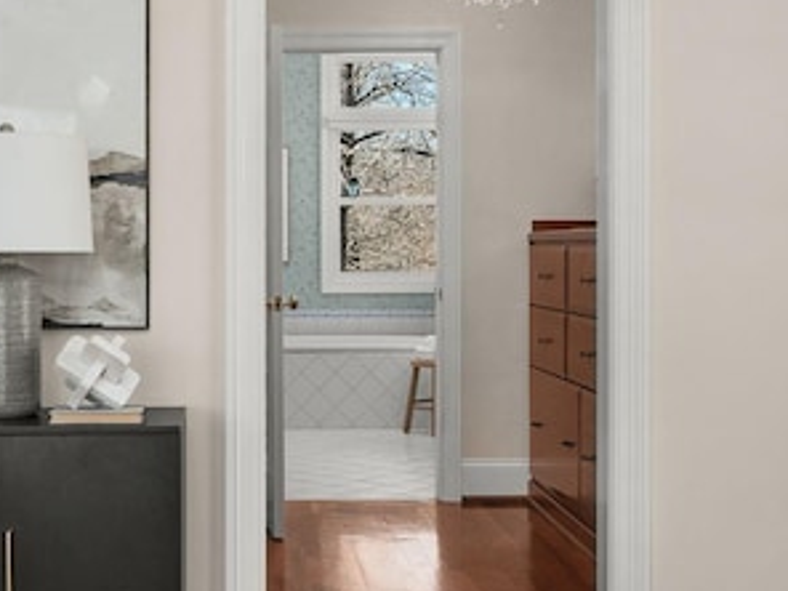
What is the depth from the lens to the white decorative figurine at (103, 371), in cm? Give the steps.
Edge pixels: (58, 371), (137, 371)
Actual size across the line of sight ≈ 17.0 cm
Size in pixels = 137 - 58 = 79 px
Focal length ≈ 1390 px
Distance = focal length · actual size / size in pixels = 1390 · 17.0 / 79 = 299.1 cm
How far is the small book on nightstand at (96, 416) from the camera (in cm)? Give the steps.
Edge pixels: (47, 415), (145, 415)
Actual size across the line of sight ≈ 20.5 cm
Size in pixels = 145 - 47 = 98 px
Distance = focal length · actual size / size in pixels = 1390 · 20.5 / 98 = 290.8 cm
